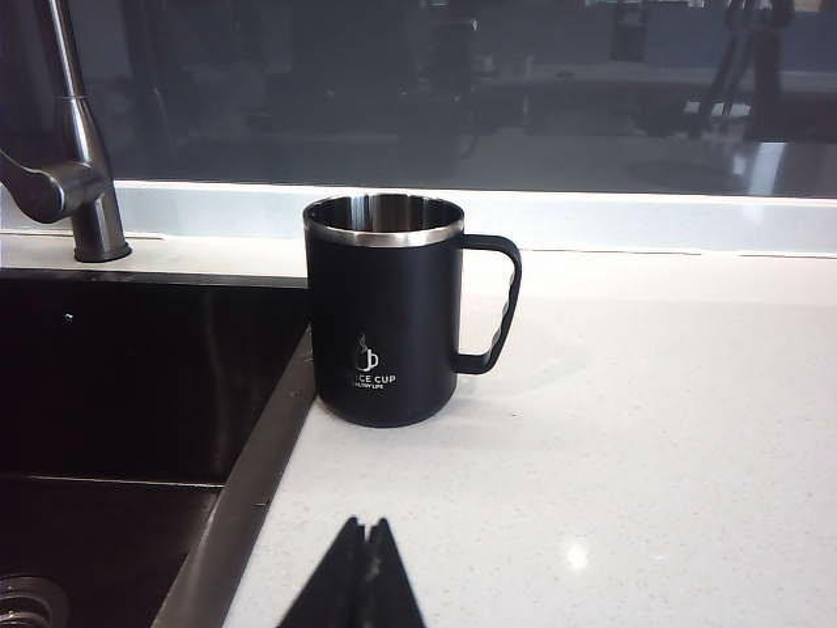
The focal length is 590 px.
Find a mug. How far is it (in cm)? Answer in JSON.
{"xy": [383, 314], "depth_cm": 28.9}
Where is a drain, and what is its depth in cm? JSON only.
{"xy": [21, 603], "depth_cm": 22.7}
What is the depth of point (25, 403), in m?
0.39
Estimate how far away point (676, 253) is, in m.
0.60
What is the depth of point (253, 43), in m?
0.56
